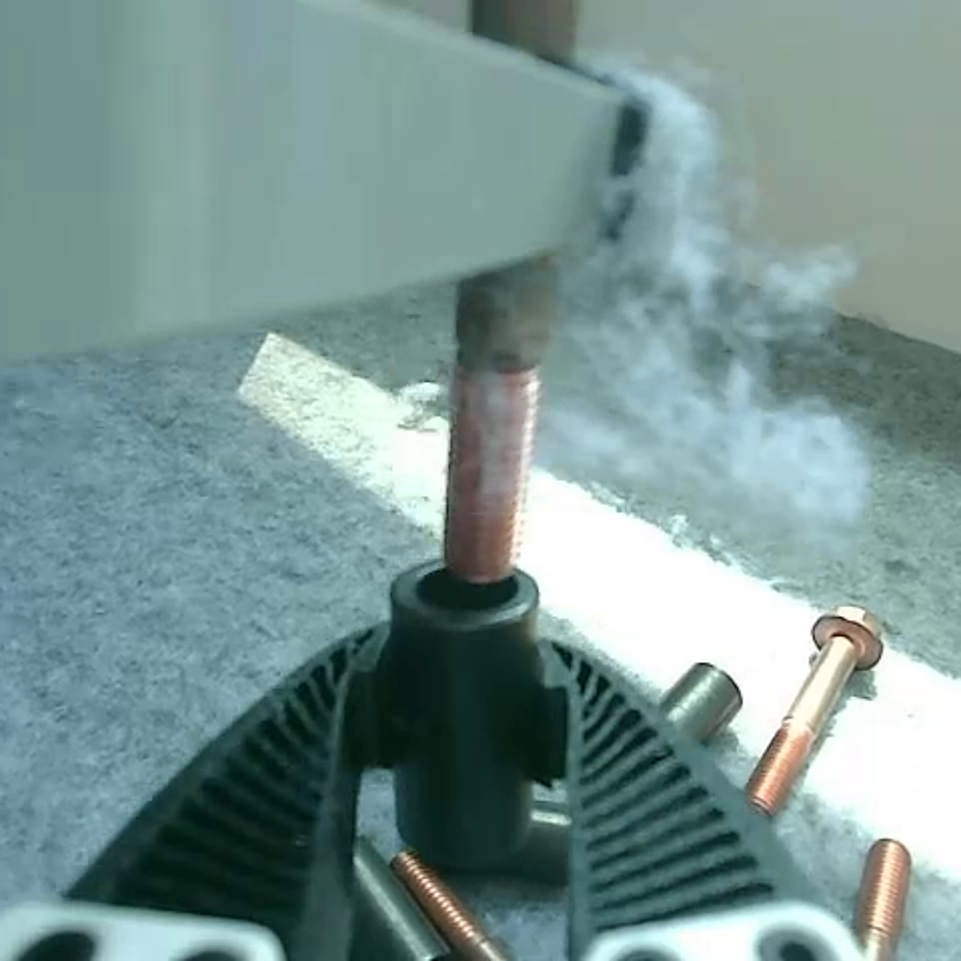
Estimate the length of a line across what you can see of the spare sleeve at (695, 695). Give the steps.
True size ≈ 1.5 cm
Edge pixels: (679, 679), (723, 723)
Size in the image = √((723 - 679)² + (723 - 679)²) = 62 px
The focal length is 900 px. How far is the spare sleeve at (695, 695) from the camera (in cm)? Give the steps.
Distance = focal length × true size / size in the image = 900 × 1.5 / 62 = 21.8 cm
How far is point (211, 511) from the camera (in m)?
0.309
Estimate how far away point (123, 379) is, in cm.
37.4
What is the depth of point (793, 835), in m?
0.221
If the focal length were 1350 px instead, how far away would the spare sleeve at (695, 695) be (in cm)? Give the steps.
Distance = focal length × true size / size in the image = 1350 × 1.5 / 62 = 32.7 cm
